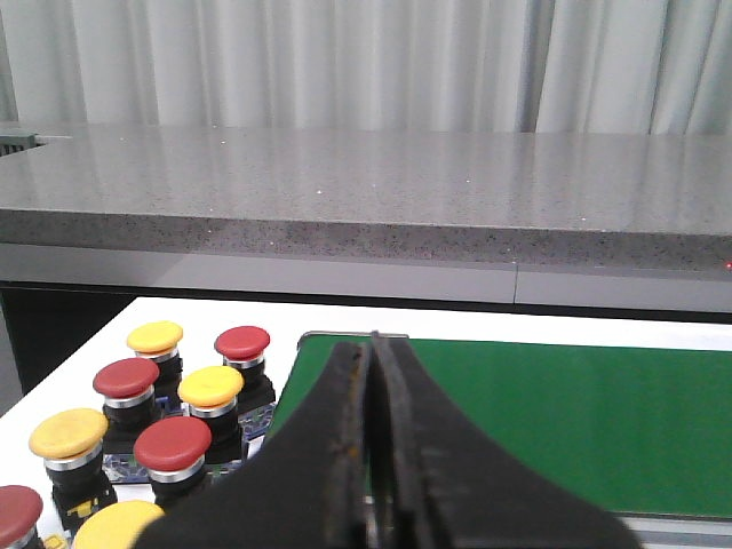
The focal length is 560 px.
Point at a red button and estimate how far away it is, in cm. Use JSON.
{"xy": [172, 445], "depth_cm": 29.2}
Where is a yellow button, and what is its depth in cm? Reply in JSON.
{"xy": [70, 434], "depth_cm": 30.1}
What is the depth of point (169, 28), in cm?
109.3
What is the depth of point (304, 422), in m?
0.081
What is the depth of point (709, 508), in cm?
26.3
